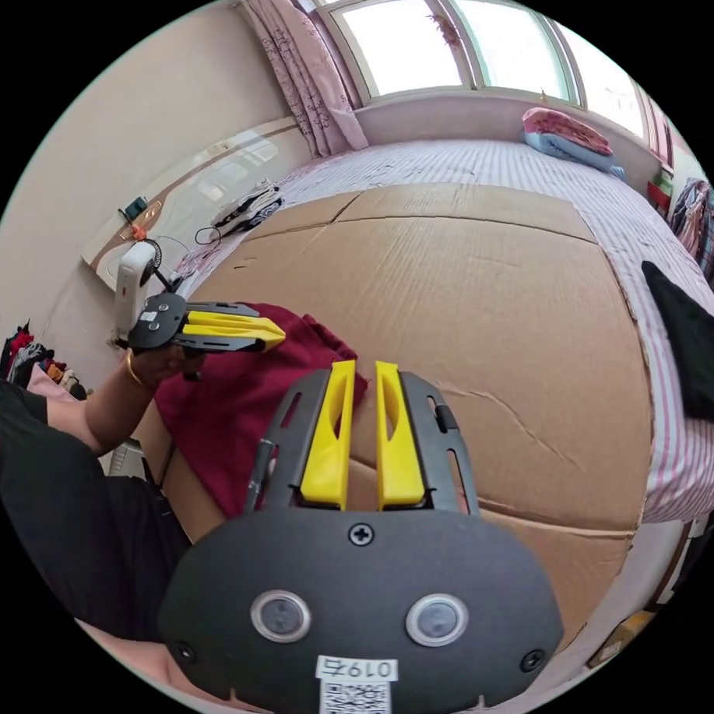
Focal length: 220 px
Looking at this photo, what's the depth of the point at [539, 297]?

34.8 centimetres

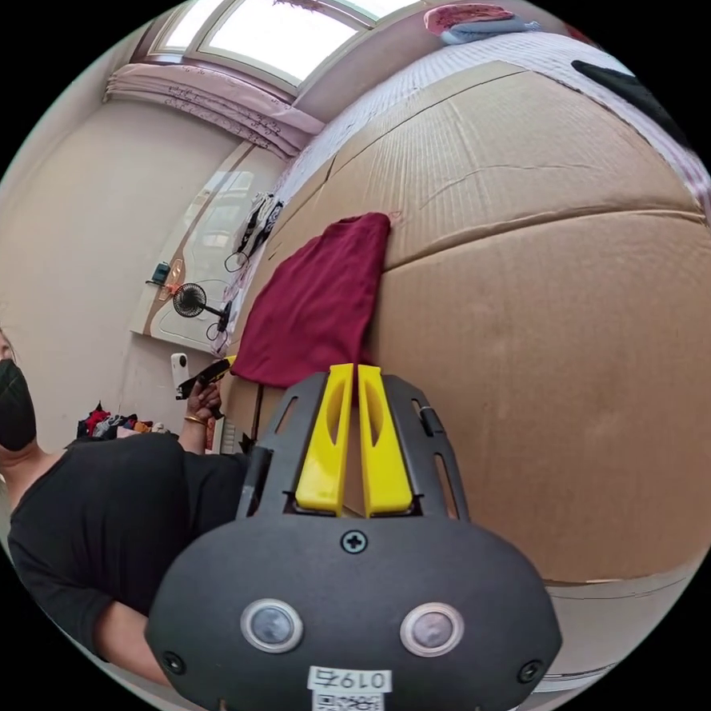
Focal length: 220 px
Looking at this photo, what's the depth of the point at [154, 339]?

182.0 centimetres

